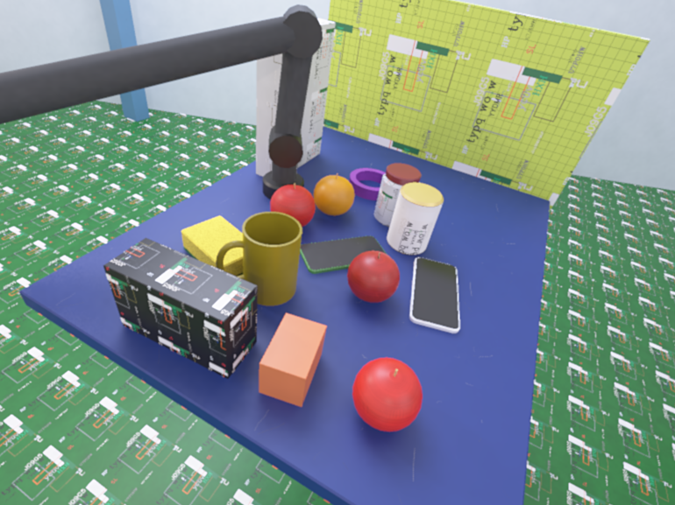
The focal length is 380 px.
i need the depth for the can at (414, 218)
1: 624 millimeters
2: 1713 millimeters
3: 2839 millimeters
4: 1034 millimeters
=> 1
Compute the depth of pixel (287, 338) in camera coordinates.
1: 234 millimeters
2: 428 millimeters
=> 2
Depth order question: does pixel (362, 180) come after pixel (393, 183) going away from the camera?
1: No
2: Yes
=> 2
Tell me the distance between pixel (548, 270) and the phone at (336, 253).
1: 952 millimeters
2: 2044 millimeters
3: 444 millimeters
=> 2
